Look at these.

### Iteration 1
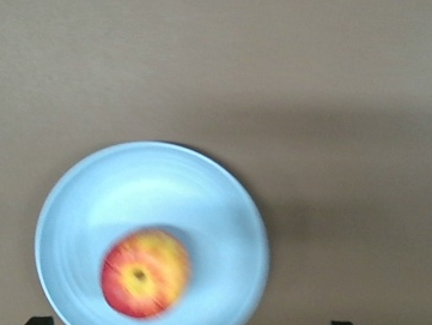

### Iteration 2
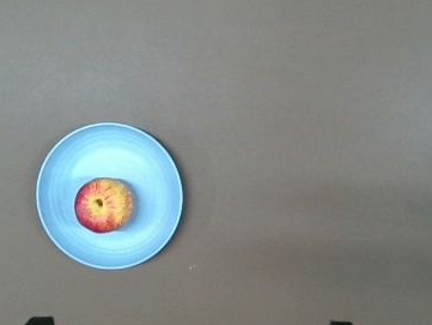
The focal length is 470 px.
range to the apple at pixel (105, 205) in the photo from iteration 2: 59 centimetres
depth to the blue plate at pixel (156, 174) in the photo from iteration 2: 64 centimetres
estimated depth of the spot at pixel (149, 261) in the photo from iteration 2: 66 centimetres
